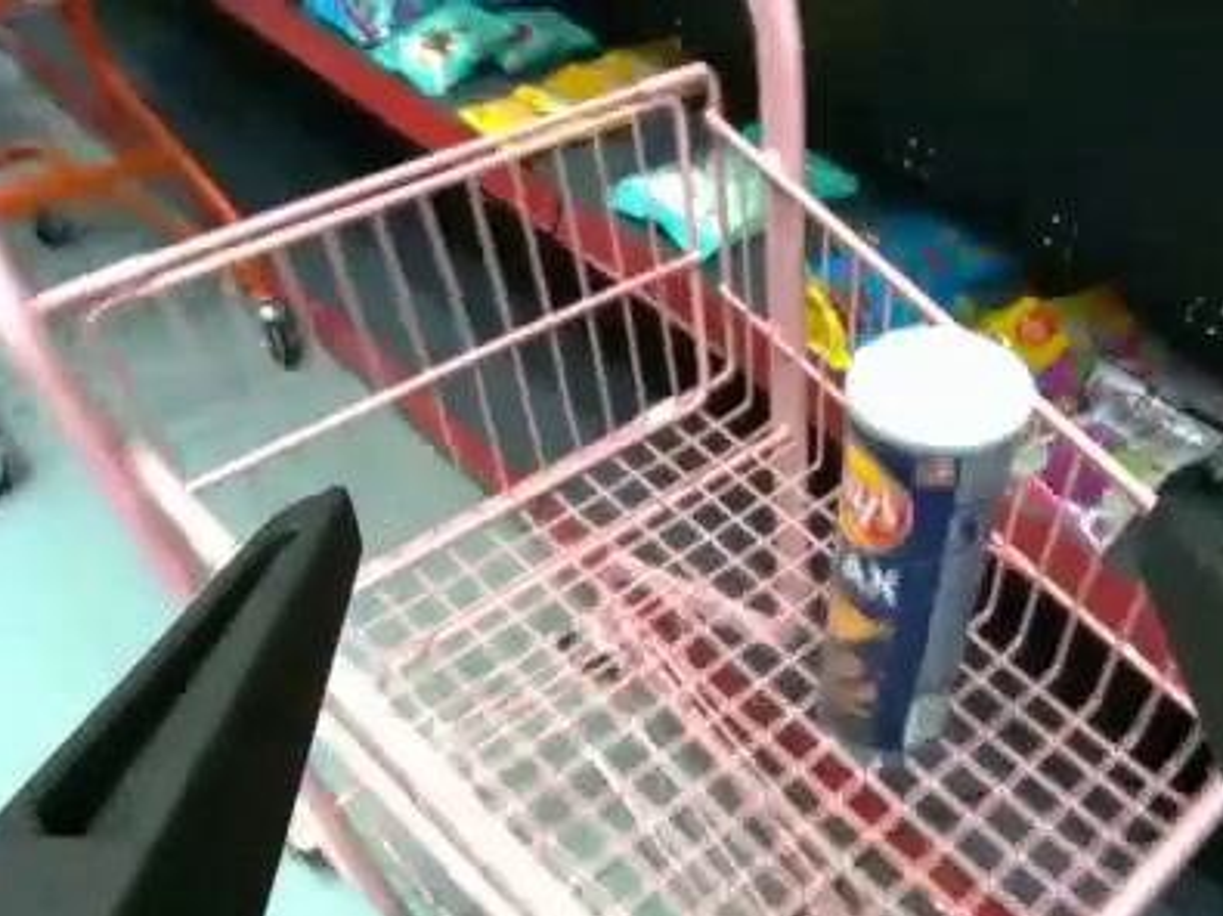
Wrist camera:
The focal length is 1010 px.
Operator: Do you know how wide the translucent white plastic lid is? (Unit: inches)
Robot: 2.6
Operator: Say the depth of the translucent white plastic lid. (Unit: inches)
Robot: 14.1
